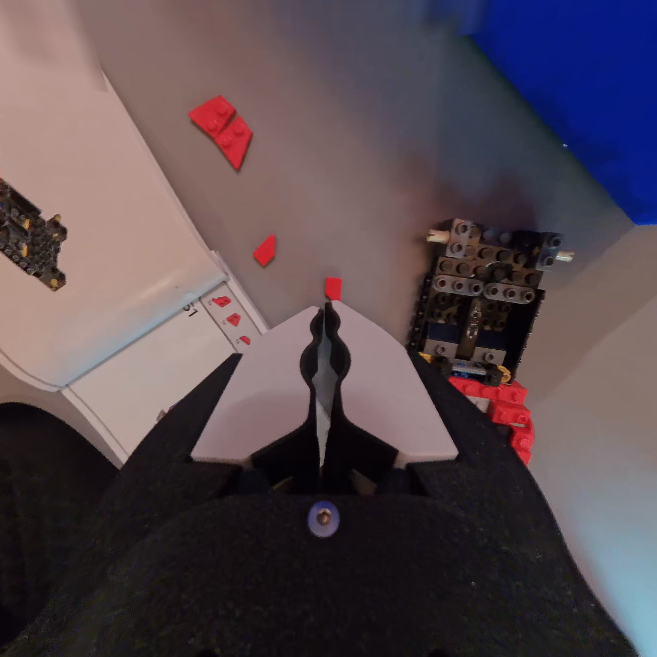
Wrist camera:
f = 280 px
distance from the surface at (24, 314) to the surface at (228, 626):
18.1 centimeters
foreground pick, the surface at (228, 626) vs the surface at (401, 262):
The surface at (228, 626)
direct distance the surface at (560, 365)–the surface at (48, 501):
30.1 centimeters
